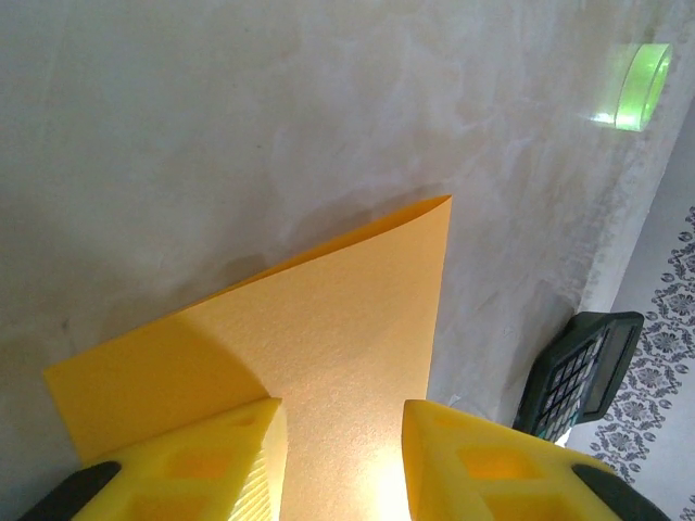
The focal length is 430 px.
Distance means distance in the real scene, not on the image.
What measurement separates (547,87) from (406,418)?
12.9 centimetres

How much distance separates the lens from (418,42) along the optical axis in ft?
0.29

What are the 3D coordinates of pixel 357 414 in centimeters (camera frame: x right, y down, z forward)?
(0.5, 4.2, 11.9)

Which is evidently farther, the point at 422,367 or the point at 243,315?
the point at 422,367

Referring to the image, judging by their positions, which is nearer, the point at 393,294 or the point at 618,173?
the point at 393,294

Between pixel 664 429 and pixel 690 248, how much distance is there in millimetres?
268

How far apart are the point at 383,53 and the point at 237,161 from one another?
0.04 m

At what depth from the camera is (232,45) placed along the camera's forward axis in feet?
0.20

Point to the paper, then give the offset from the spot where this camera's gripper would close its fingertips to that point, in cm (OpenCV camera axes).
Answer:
(348, 326), offset (0.1, -2.0, 0.8)

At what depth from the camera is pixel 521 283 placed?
8.22 inches

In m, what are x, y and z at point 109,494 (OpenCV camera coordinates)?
(-0.031, 0.031, 0.056)

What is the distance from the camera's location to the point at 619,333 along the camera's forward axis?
351 millimetres

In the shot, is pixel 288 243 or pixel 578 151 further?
pixel 578 151

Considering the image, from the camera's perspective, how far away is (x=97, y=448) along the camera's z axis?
0.06 metres

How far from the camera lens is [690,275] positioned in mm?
563

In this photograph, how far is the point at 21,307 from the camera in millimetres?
51

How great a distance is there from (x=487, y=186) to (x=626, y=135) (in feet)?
0.66

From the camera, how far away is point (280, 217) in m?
0.08
